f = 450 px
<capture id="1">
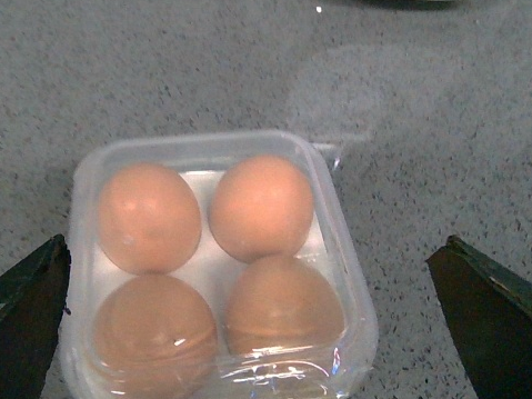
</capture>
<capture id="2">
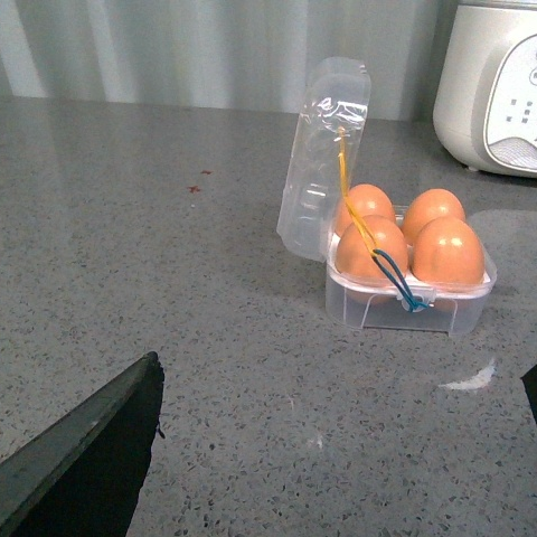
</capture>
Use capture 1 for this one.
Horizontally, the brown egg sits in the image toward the left.
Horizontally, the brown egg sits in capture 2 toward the right.
